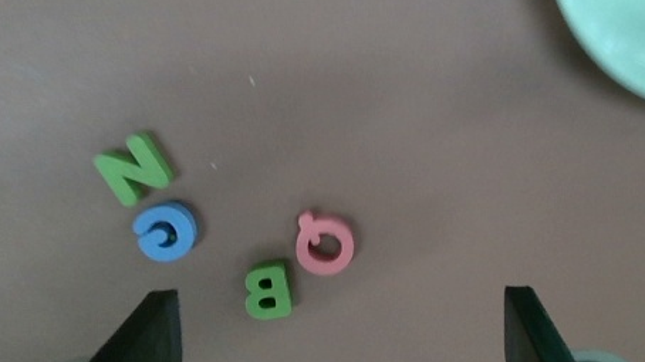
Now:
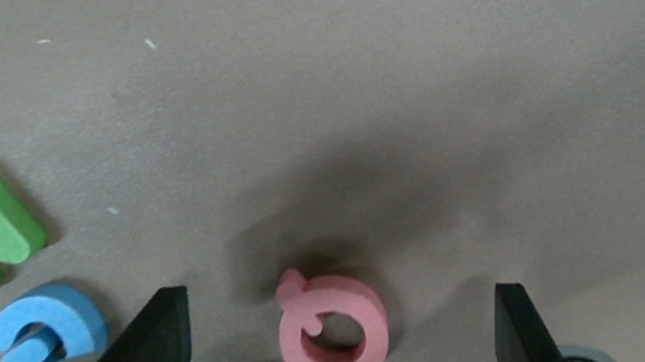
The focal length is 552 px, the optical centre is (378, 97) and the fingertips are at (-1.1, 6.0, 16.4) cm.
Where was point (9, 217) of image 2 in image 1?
[159, 162]
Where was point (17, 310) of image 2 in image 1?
[153, 213]
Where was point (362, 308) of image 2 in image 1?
[342, 233]
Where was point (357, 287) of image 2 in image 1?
[341, 221]
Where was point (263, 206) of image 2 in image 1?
[297, 173]
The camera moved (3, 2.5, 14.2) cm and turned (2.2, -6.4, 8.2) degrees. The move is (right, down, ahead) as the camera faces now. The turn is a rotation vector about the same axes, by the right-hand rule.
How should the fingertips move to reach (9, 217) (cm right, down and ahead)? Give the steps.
Same point in image 1: (159, 162)
Lens distortion: small
Corrected for the turn = (159, 162) rotated by (-2.2, 6.4, -8.2) degrees = (239, 206)
Parallax in x = 239 - 9 = 230 px
Pixels from centre = 239 - 378 = -139 px
Depth = (focal length × move right - pixels from centre × move ahead) / parallax = (552 × 3 - (-139) × 14.2) / 230 = (1656 - (-1973.8)) / 230 = 3629.8 / 230 = 15.8 cm
Right of the camera ≈ -10.7 cm
Down from the camera ≈ 3.5 cm
From the fingertips = (right, down, depth) - fingertips = (-10.7, 3.5, 15.8) - (-1.1, 6.0, 16.4) = (-9.6, -2.5, -0.6) cm
If I closed now, would that point be between the fingertips? no
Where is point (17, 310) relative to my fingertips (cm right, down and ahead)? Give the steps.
Same point in image 1: (153, 213)
Lens distortion: small
Corrected for the turn = (153, 213) rotated by (-2.2, 6.4, -8.2) degrees = (240, 257)
Parallax in x = 240 - 17 = 223 px
Pixels from centre = 240 - 378 = -138 px
Depth = (focal length × move right - pixels from centre × move ahead) / parallax = (552 × 3 - (-138) × 14.2) / 223 = (1656 - (-1959.6)) / 223 = 3615.6 / 223 = 16.2 cm
Right of the camera = (x - centre x) × depth / focal length = (17 - 378) × 16.2 / 552 = -10.6 cm
Down from the camera = (y - centre y) × depth / focal length = (310 - 97) × 16.2 / 552 = 6.3 cm
From the fingertips = (right, down, depth) - fingertips = (-10.6, 6.3, 16.2) - (-1.1, 6.0, 16.4) = (-9.5, 0.3, -0.2) cm
If I closed now, would that point be between the fingertips? no
